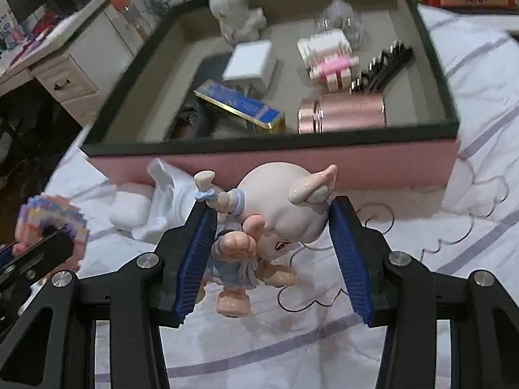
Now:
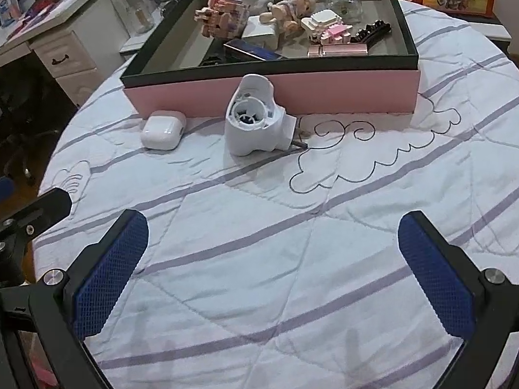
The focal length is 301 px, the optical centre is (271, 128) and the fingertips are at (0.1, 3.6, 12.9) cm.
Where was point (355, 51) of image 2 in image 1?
[366, 110]
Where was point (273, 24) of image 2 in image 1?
[261, 58]
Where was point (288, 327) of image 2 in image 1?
out of view
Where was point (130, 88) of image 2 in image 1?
[94, 157]
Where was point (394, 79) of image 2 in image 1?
[422, 150]
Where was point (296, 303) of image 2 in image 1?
out of view
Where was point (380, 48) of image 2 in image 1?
[401, 87]
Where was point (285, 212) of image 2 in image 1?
[271, 336]
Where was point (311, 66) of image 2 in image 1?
[307, 141]
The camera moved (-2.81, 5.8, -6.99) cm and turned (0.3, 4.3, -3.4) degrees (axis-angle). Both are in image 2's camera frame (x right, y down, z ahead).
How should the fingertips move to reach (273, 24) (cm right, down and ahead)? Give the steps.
Same point in image 1: (261, 58)
Lens distortion: too large to triangulate
Estimated depth ~ 33.6 cm
Right of the camera ~ 0.2 cm
Down from the camera ~ -12.2 cm
Offset = (right, down, depth) - fingertips = (0.2, -12.2, 33.6) - (0.1, 3.6, 12.9) = (0.1, -15.8, 20.7) cm
Between the fingers? no
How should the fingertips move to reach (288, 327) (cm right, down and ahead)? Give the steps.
Same point in image 1: out of view, so can't triangulate
Estimated depth ~ 15.4 cm
Right of the camera ~ 1.0 cm
Down from the camera ~ 12.0 cm
Offset = (right, down, depth) - fingertips = (1.0, 12.0, 15.4) - (0.1, 3.6, 12.9) = (0.9, 8.4, 2.5) cm
Between the fingers? no
